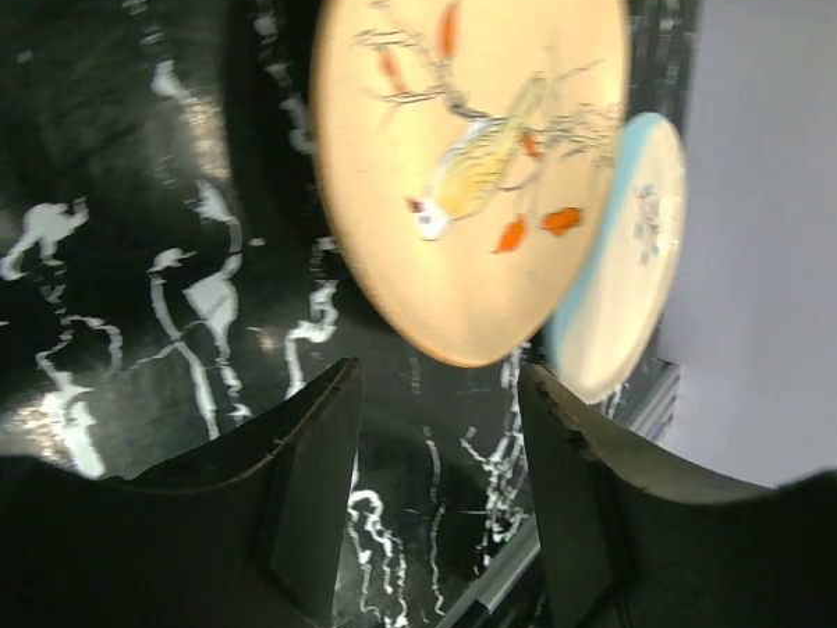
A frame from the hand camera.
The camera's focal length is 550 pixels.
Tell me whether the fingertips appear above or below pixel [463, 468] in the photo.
The fingertips appear above pixel [463, 468] in the photo.
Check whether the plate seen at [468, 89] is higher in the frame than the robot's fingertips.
Yes.
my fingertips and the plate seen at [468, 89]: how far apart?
About 129 mm from the plate seen at [468, 89].
